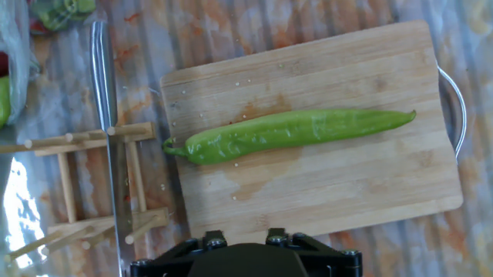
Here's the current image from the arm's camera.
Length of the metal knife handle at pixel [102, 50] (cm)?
11.6 centimetres
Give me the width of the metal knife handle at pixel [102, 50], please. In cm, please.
2.1 centimetres
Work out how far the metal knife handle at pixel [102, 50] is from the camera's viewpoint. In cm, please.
36.5 centimetres
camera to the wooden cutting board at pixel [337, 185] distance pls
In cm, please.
43.1 centimetres
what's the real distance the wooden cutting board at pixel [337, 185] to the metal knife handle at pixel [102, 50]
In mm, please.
310 millimetres
